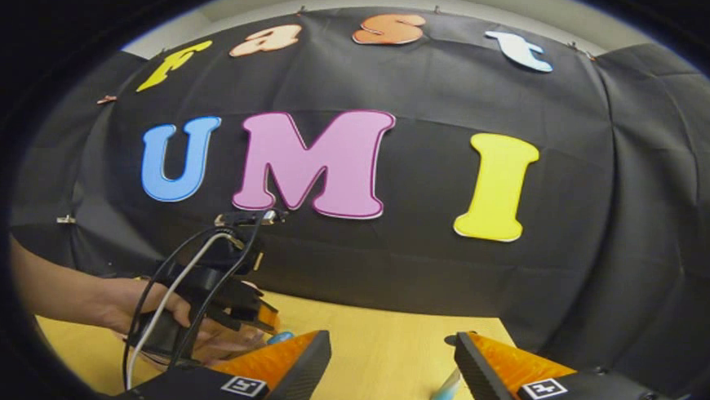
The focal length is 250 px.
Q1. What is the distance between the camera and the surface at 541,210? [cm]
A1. About 46.9 centimetres

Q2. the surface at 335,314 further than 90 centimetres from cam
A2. Nope

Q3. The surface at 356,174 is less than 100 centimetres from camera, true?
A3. Yep

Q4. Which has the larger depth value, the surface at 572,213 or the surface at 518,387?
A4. The surface at 572,213

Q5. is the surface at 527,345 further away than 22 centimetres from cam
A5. Yep

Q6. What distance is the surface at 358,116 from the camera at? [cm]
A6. About 51.3 centimetres

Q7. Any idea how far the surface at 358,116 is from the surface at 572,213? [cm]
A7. About 59.5 centimetres

